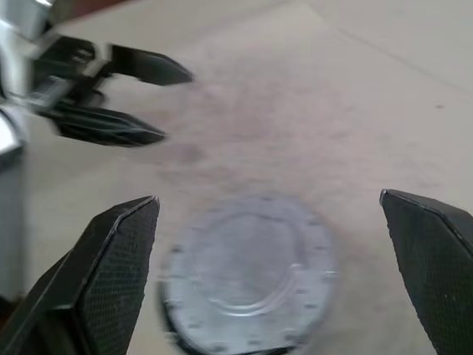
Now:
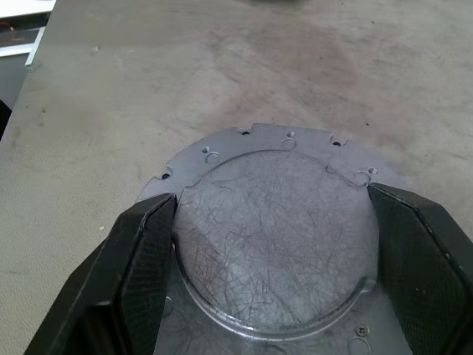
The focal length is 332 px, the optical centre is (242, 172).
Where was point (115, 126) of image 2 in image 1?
hidden
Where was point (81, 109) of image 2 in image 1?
hidden
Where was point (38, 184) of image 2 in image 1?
hidden
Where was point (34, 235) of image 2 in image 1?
hidden
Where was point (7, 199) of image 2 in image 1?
hidden
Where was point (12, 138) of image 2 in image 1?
hidden
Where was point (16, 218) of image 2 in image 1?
hidden
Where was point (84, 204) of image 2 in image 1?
hidden
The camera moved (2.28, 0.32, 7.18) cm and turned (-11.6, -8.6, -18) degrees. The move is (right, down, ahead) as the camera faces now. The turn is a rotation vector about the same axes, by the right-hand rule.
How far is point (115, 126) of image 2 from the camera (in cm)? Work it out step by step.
In image 1: hidden, so can't triangulate
Depth by eye ≈ 16.8 cm
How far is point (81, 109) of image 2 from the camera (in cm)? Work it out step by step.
In image 1: hidden, so can't triangulate
Depth by eye ≈ 17.7 cm
